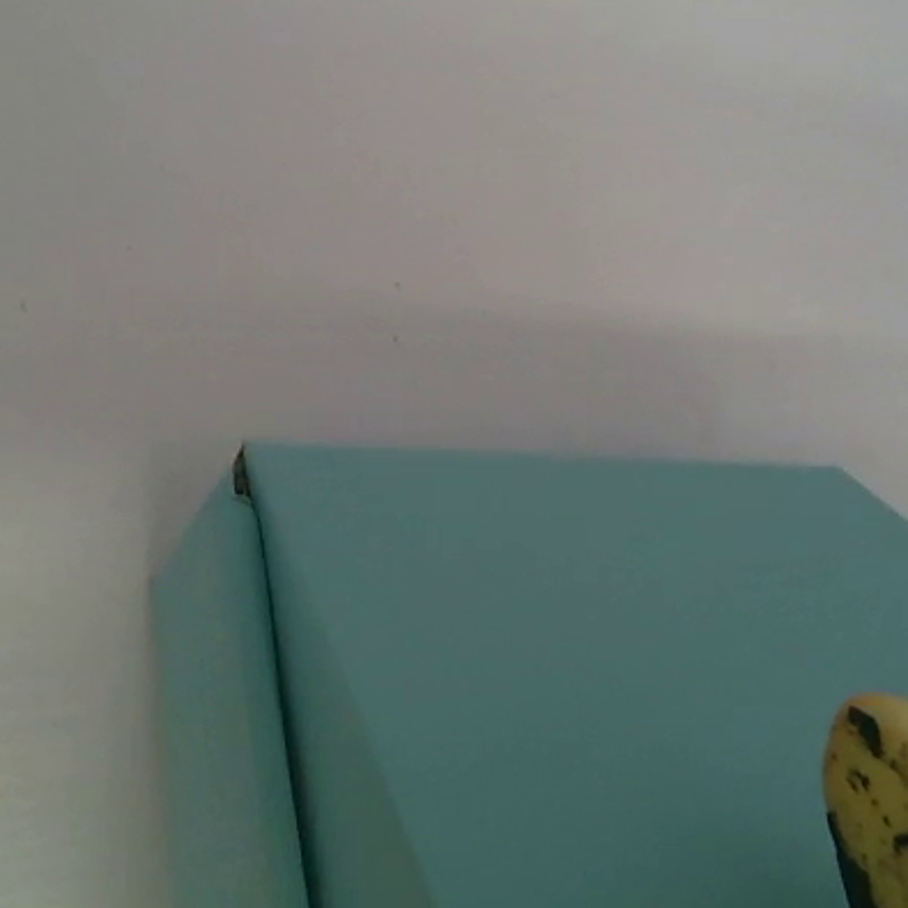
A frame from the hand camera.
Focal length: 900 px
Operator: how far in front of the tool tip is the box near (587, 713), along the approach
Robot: 0.014 meters
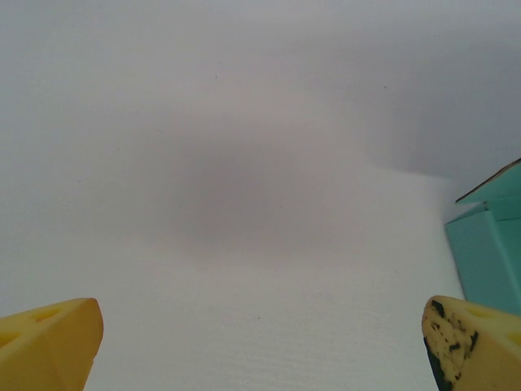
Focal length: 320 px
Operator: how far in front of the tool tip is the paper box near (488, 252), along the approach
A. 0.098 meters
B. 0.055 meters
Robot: A.
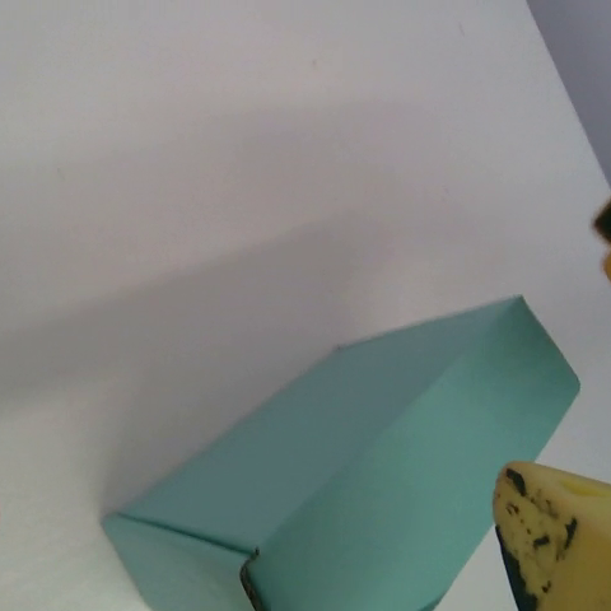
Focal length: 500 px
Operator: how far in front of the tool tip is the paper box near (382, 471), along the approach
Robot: 0.030 meters
